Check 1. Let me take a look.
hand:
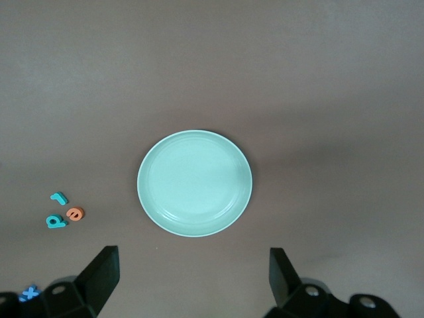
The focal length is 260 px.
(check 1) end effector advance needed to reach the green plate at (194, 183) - 11.9 inches
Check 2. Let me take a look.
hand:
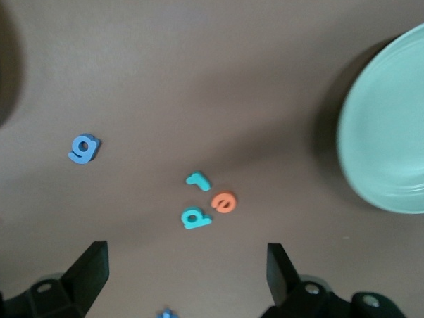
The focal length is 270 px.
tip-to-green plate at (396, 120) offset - right by 8.3 inches, up by 3.0 inches, forward by 5.1 inches
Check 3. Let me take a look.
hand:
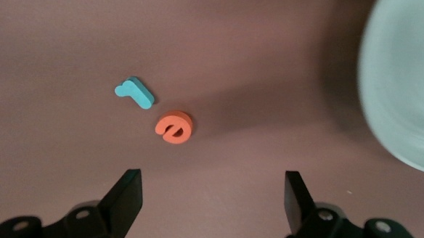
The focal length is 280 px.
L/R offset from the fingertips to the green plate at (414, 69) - right by 5.3 inches
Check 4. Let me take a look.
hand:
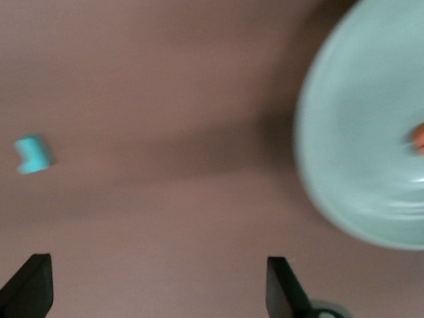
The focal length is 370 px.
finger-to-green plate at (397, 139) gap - 6.9 inches
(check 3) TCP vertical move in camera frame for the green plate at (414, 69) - up
